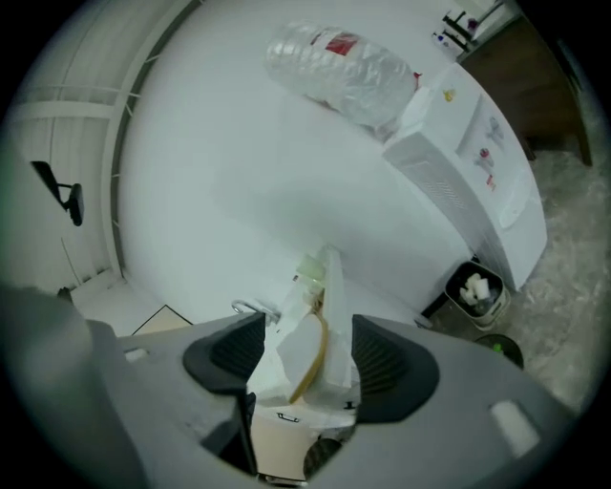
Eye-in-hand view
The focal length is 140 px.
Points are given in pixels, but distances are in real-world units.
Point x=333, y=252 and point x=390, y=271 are 11.1 inches apart.
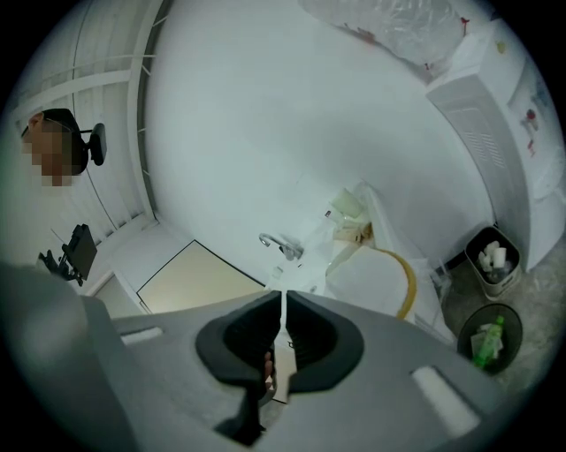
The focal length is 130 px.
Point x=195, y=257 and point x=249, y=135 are 55.0 inches apart.
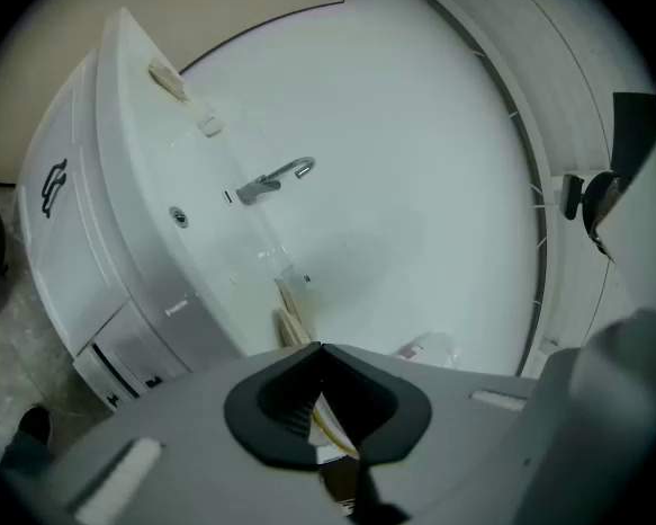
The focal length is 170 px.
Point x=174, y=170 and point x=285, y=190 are 14.2 inches apart.
